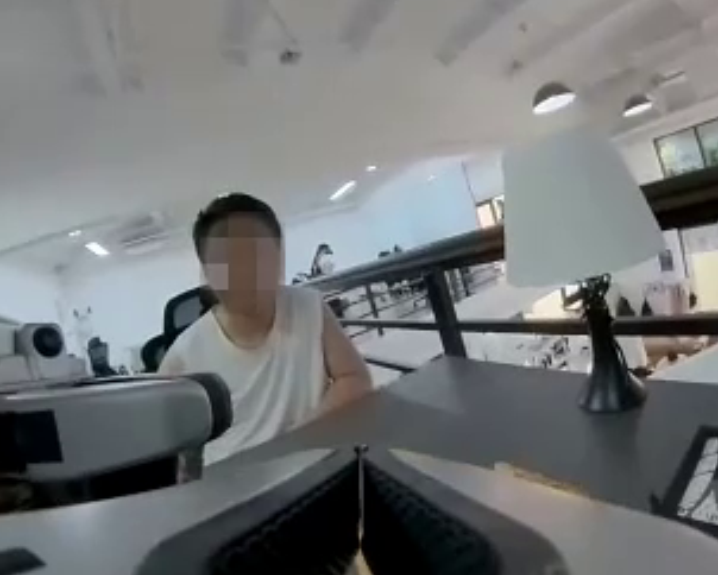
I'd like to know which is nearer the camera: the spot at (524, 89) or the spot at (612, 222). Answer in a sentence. The spot at (612, 222) is in front.
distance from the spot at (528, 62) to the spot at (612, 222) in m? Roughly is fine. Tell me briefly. 5.6m or so.
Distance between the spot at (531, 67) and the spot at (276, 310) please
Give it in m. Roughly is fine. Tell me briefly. 5.6m
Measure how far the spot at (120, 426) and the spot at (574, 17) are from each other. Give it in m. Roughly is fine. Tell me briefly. About 5.6m.
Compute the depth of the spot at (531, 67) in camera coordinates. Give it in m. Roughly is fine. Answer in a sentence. The depth is 4.5m.
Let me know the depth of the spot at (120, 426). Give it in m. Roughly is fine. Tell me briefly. 0.1m, roughly.
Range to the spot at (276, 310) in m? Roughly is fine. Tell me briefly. Roughly 0.8m.
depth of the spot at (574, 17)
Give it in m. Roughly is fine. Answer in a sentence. The depth is 3.5m.
